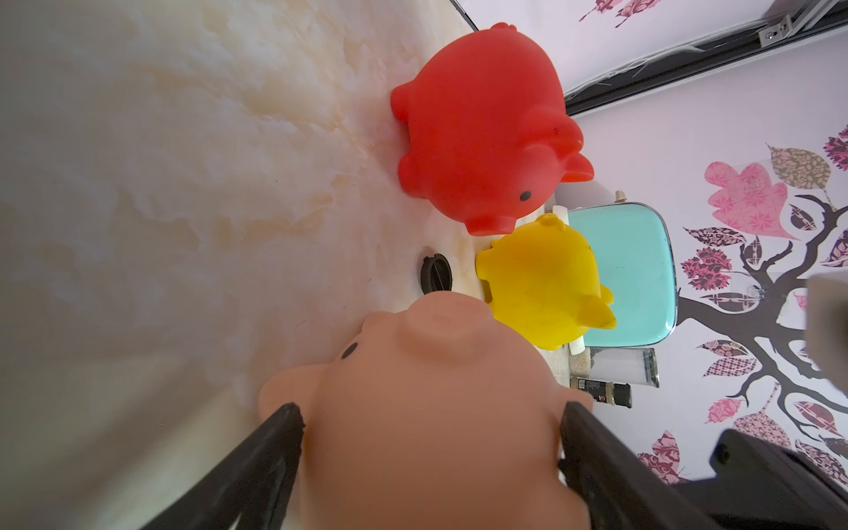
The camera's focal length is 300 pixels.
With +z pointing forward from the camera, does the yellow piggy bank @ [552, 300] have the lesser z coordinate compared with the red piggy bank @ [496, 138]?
No
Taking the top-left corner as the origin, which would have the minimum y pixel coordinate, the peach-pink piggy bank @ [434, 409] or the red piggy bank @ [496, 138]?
The red piggy bank
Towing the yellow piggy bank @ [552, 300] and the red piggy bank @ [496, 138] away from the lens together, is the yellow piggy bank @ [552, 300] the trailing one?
No
